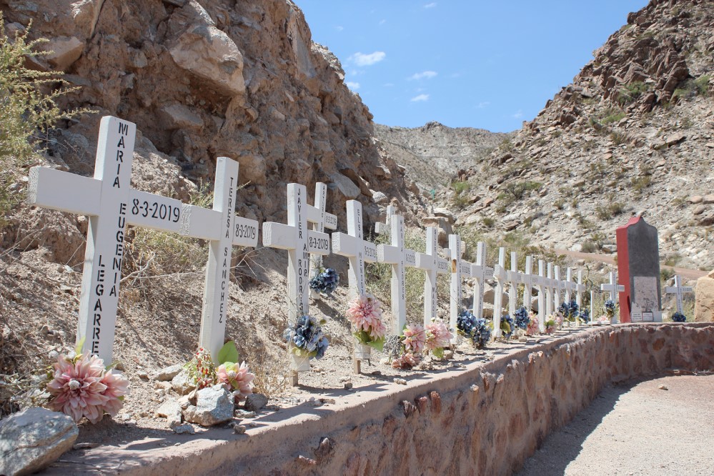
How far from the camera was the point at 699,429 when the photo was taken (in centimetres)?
659

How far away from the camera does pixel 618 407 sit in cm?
771

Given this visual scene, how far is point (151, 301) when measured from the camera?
15.8 ft

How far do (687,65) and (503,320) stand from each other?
32132 mm

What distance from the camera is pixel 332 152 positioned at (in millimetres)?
10789

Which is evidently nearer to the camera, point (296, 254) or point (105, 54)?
point (296, 254)

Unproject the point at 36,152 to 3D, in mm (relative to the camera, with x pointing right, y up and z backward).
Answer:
(-2310, 616, -4102)

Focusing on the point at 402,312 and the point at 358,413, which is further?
the point at 402,312

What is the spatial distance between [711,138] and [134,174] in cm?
2915

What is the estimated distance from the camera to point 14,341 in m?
3.03

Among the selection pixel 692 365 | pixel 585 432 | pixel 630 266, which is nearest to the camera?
pixel 585 432

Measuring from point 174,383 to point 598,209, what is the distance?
89.1 ft

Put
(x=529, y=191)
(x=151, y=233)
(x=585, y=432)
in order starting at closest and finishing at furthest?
1. (x=151, y=233)
2. (x=585, y=432)
3. (x=529, y=191)

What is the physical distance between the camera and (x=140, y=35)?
8.02m

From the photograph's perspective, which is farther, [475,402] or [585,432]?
[585,432]

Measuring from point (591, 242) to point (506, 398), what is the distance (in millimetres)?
21972

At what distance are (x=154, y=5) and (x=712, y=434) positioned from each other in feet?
30.0

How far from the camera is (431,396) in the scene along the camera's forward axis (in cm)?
352

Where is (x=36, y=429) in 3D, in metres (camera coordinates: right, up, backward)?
(-0.96, -0.57, -1.71)

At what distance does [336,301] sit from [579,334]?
11.9ft

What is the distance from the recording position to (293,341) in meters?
3.54

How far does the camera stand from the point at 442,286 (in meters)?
10.6

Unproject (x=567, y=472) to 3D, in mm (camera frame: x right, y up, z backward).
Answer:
(1860, -2065, -5016)
